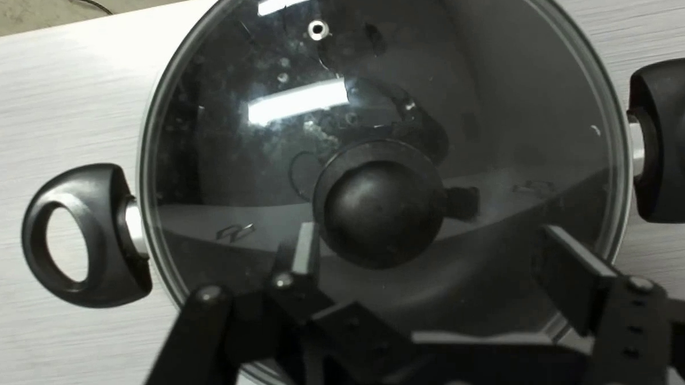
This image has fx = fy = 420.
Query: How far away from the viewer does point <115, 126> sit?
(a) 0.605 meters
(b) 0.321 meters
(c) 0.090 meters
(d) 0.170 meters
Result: (b)
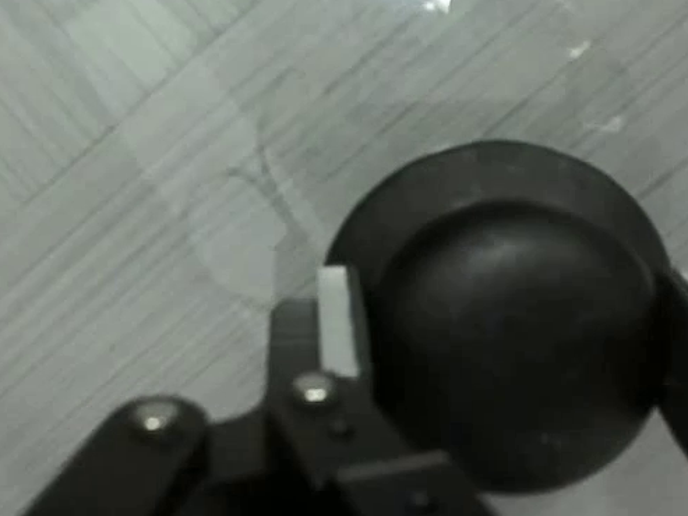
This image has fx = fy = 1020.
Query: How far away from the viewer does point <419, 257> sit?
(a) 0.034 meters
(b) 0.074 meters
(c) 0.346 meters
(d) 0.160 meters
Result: (d)
